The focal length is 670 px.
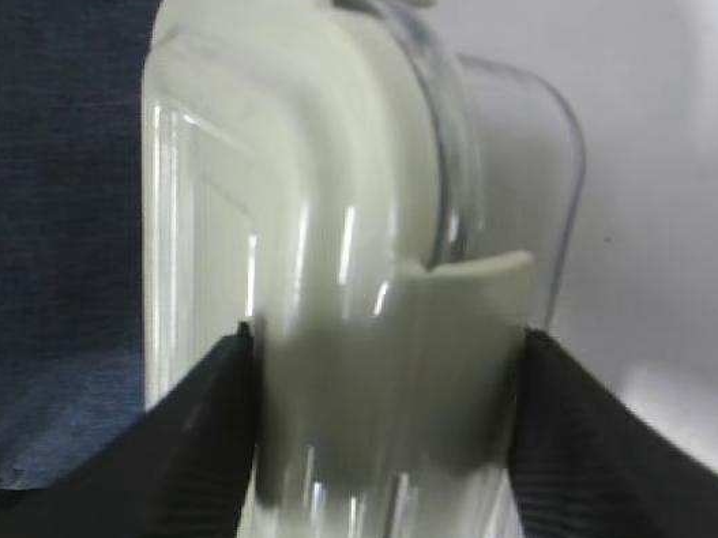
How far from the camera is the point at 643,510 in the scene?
6.7cm

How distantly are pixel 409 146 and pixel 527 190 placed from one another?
58 mm

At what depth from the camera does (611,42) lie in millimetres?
114

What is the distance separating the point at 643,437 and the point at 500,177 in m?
0.071

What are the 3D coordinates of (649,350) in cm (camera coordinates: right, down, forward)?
(5.1, 1.4, 11.8)

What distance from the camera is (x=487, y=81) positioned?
141mm

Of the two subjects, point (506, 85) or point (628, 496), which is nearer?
point (628, 496)

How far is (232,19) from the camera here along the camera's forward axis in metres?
0.112

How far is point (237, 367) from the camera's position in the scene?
0.103m

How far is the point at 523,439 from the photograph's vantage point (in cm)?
10.6

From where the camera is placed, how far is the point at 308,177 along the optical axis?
9.1 centimetres

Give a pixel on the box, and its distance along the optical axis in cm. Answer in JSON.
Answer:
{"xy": [345, 333], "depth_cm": 9.4}

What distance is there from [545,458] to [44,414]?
6.96 inches

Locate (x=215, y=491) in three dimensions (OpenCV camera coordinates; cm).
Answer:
(-1.9, 2.9, 9.2)

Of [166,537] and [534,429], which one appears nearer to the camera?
[166,537]

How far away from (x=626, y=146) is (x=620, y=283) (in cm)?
2.5

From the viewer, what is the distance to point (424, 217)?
0.284 ft

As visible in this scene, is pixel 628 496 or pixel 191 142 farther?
pixel 191 142
